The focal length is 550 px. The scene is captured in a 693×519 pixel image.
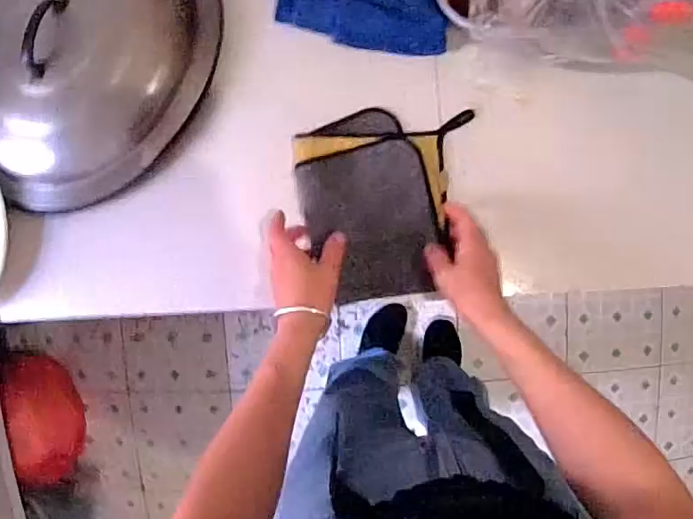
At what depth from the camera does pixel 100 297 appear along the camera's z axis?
640 millimetres

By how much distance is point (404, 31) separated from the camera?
0.595m

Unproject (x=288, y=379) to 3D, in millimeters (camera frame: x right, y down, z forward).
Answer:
(-49, 102, 457)

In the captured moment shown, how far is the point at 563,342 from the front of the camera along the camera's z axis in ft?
4.448

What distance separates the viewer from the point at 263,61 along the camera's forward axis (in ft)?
2.011

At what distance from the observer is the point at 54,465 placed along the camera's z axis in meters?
1.218

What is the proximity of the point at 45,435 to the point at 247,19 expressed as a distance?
1161mm

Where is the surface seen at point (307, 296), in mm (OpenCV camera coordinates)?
(-36, 35, 516)

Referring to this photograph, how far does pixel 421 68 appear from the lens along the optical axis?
60.8cm

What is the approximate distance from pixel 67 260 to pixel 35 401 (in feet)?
2.683

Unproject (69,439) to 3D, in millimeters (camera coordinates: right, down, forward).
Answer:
(-749, 473, 1280)

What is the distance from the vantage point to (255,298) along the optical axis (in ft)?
2.080

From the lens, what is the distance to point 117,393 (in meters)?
1.377

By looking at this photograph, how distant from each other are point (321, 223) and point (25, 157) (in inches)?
15.26

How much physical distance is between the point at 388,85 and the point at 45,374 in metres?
1.198

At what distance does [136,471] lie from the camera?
4.482ft

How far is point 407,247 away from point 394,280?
0.040 meters

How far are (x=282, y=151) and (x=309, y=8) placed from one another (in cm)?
17.8
